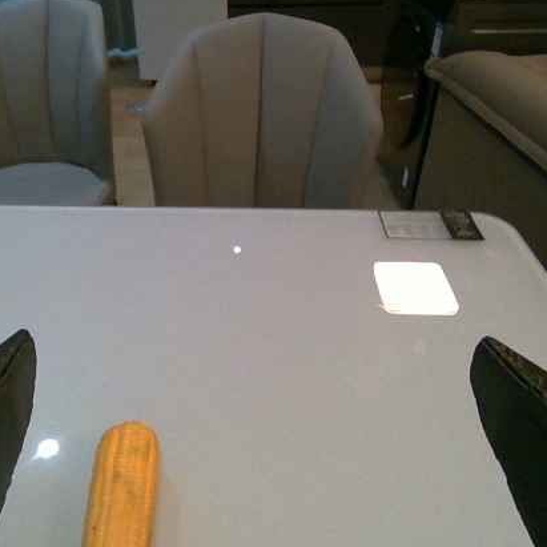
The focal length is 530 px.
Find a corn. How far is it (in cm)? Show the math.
Position in the image: (121, 490)
Opposite edges: (93, 481), (157, 489)
Span in pixels = sqrt((157 - 93)^2 + (489 - 481)^2) = 64 px
True span: about 4.8 cm
Distance from the camera = focal length * true span / span in pixels = 530 * 4.8 / 64 = 39.8 cm
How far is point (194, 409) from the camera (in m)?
0.51
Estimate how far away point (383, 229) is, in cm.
79.8
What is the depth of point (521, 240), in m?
0.77
